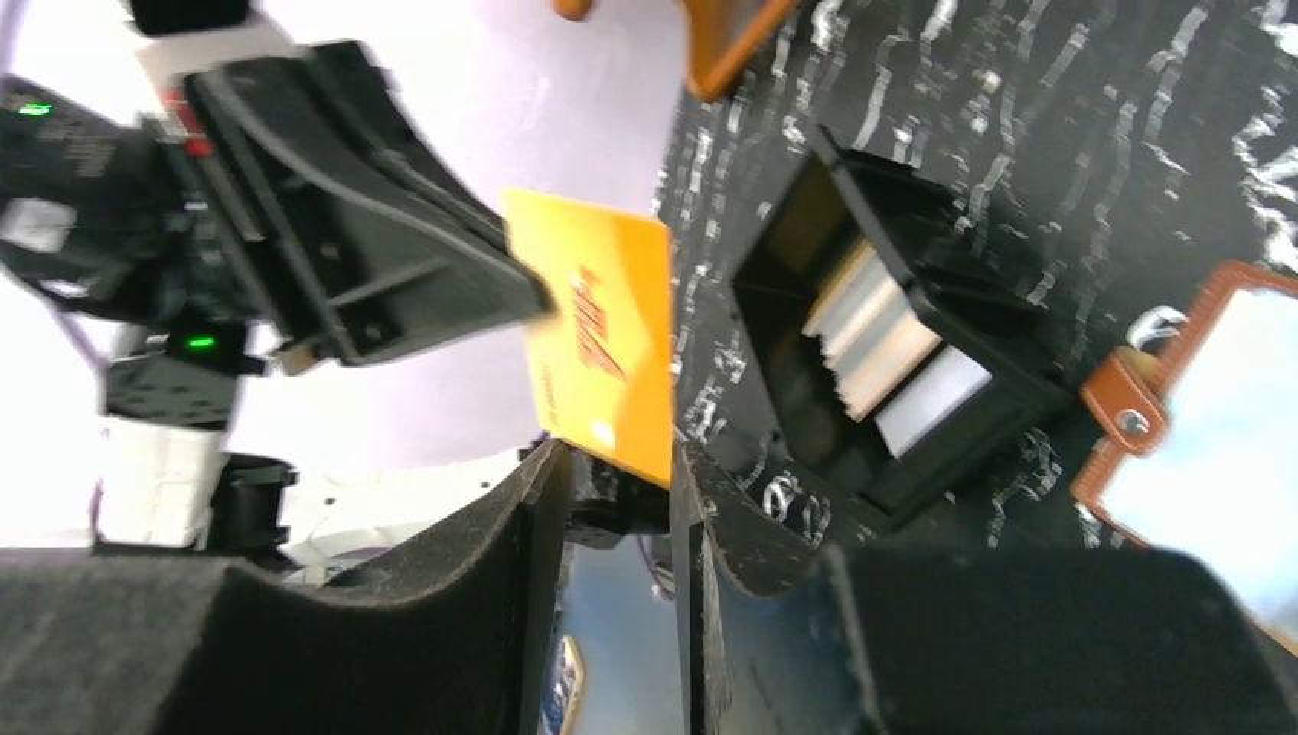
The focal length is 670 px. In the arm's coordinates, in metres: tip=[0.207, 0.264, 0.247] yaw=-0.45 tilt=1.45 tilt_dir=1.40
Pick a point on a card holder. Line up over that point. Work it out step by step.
Card holder: at (1182, 483)
Where the gripper would land: (1192, 511)
Gap right in the picture ≈ 0.000 m
Gap up in the picture ≈ 0.010 m
Picture right, in the arm's axes = (cos(yaw), sin(yaw)) = (cos(-0.45), sin(-0.45)) = (0.900, -0.435)
Picture up, in the arm's axes = (-sin(yaw), cos(yaw)) = (0.435, 0.900)
Move = gap right × picture right + gap up × picture up = 0.000 × (0.900, -0.435) + 0.010 × (0.435, 0.900) = (0.004, 0.009) m
New position = tip + move = (0.207, 0.264) + (0.004, 0.009) = (0.211, 0.273) m
Distance to move = √(0.004² + 0.009²) = 0.010 m
Lined up before the move (within 0.02 m)? 0.010 < 0.02, so yes
